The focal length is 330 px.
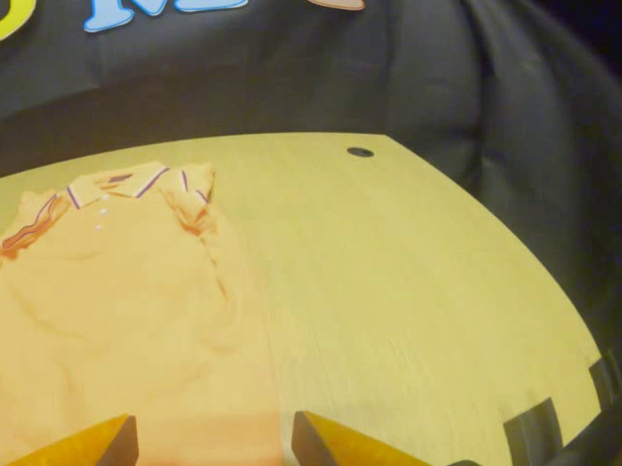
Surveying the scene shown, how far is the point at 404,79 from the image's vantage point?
0.679 m

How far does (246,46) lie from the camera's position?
574 mm

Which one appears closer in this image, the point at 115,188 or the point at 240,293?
the point at 240,293

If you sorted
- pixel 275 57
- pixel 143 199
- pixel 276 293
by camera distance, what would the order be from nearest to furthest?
1. pixel 276 293
2. pixel 143 199
3. pixel 275 57

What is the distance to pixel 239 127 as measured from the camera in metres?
0.666

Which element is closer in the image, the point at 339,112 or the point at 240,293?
the point at 240,293

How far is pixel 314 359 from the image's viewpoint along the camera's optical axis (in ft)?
0.746

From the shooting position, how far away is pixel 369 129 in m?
0.749

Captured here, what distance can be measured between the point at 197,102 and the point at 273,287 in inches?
21.01

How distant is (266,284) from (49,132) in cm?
66.0

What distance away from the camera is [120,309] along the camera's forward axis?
0.233m

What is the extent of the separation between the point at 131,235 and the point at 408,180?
43.8cm

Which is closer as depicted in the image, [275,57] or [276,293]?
[276,293]

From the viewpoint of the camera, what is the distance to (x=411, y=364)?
235mm

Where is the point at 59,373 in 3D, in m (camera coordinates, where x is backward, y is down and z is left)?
(-0.165, 0.121, 0.190)

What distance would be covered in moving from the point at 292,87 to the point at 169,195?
443 millimetres

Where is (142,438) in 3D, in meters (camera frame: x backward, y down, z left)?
(-0.144, 0.153, 0.101)

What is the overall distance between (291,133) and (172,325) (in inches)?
23.12

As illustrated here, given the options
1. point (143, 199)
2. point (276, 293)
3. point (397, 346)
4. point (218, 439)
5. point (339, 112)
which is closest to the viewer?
point (218, 439)

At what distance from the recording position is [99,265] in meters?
0.276

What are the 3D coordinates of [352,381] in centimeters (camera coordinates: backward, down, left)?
(-21.5, 12.2, -3.8)

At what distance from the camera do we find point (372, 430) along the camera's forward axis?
0.597 ft

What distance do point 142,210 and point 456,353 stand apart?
40.3 centimetres
